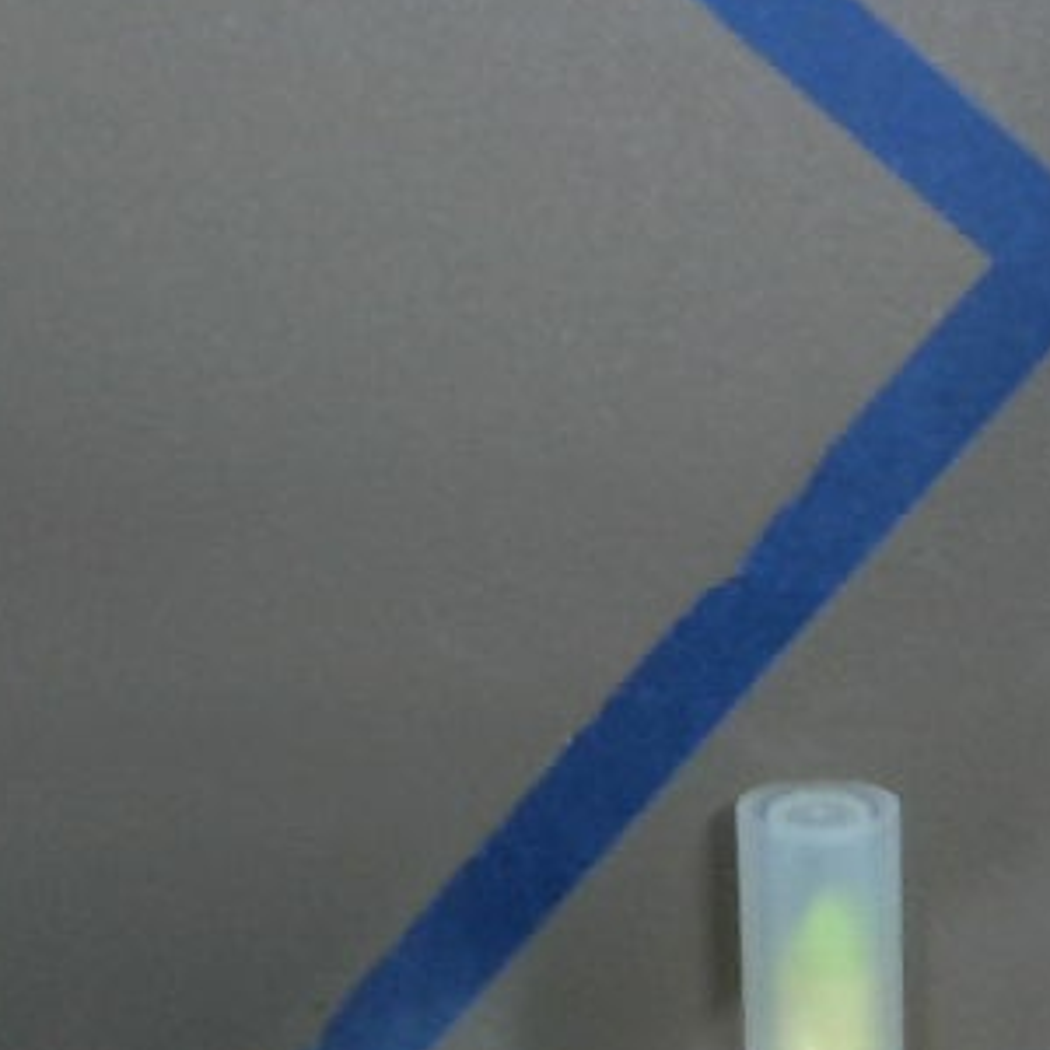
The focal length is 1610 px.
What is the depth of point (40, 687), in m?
0.16
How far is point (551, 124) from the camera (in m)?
0.15
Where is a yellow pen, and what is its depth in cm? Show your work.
Position in the image: (817, 848)
Opposite edges: (747, 1029), (901, 1025)
Size in the image = √((901 - 747)² + (1029 - 1025)²) = 154 px
Actual size ≈ 1.5 cm
Distance = focal length · actual size / size in the image = 1610 · 1.5 / 154 = 15.7 cm
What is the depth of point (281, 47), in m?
0.15
